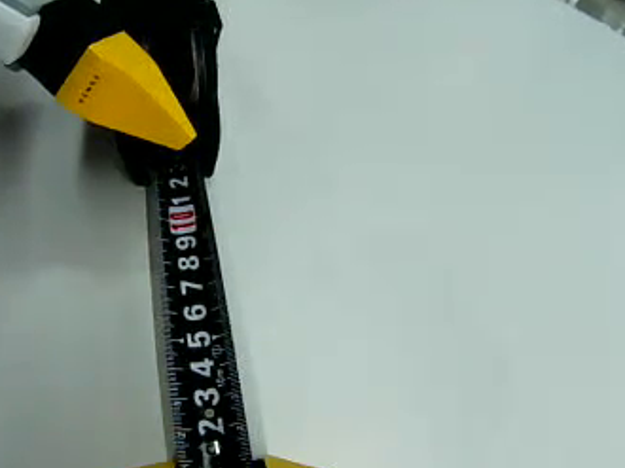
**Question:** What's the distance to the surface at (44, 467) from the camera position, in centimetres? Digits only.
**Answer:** 10.2

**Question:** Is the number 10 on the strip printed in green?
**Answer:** No, it is red.

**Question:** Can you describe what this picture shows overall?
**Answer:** A black measuring tape with pale numbers runs down the left side of a plain, pale surface. A yellow, pointed piece and dark parts are at its upper end, and a bit of yellow shows at the bottom edge. The right side of the surface is mostly empty.

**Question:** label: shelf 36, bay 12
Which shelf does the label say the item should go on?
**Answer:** The label says it should go on shelf 36.

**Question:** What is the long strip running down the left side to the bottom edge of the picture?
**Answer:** It is the extended strip of a tape measure.

